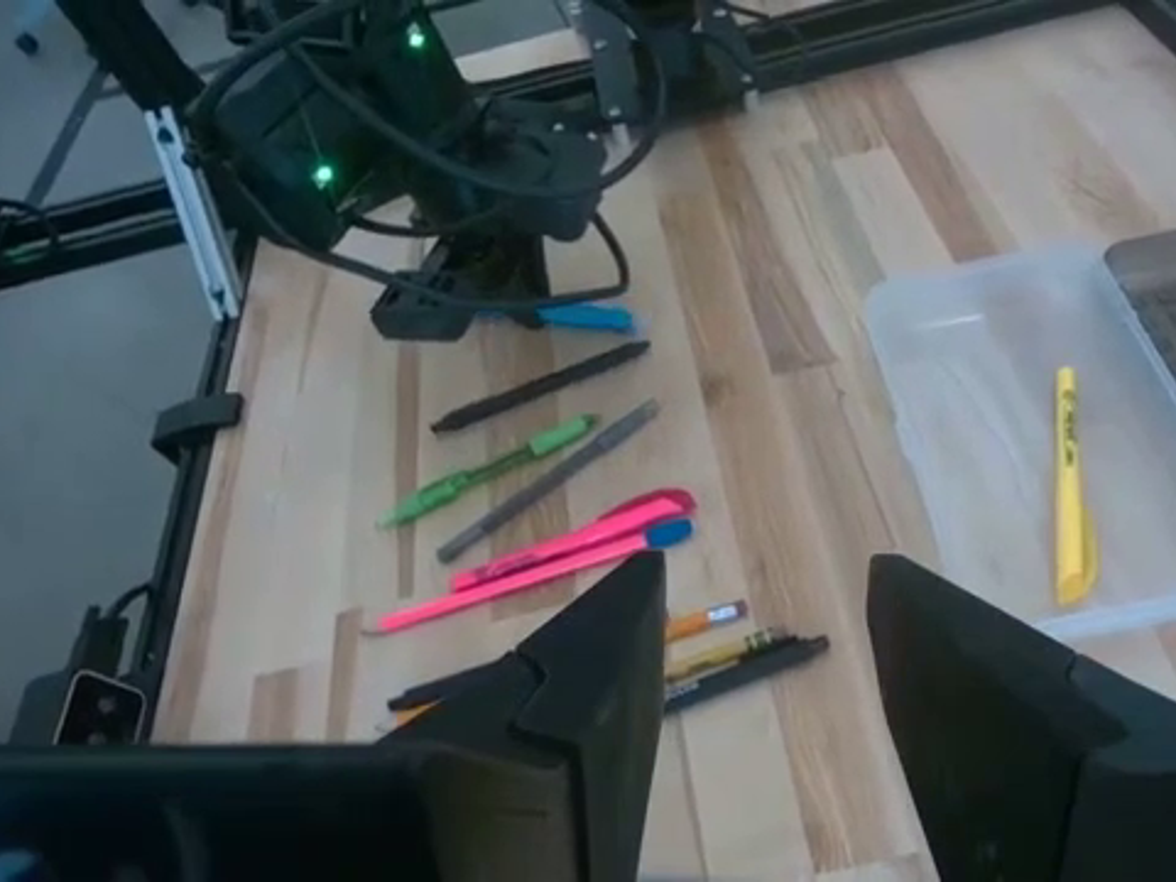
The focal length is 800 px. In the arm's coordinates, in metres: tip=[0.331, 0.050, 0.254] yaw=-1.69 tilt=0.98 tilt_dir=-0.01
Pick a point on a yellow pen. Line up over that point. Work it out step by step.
Yellow pen: pixel (1074, 525)
Spot straight below the gripper: (817, 862)
Gap right in the picture ≈ 0.133 m
Gap up in the picture ≈ 0.140 m
Picture right, in the arm's axes = (cos(yaw), sin(yaw)) = (cos(-1.69), sin(-1.69)) = (-0.119, -0.993)
Picture up, in the arm's axes = (-sin(yaw), cos(yaw)) = (0.993, -0.119)
Move = gap right × picture right + gap up × picture up = 0.133 × (-0.119, -0.993) + 0.140 × (0.993, -0.119) = (0.123, -0.149) m
New position = tip + move = (0.331, 0.050) + (0.123, -0.149) = (0.454, -0.099) m
Length of the move = √(0.123² + (-0.149)²) = 0.193 m
Lined up already (within 0.02 m)? 0.193 ≥ 0.02, so no
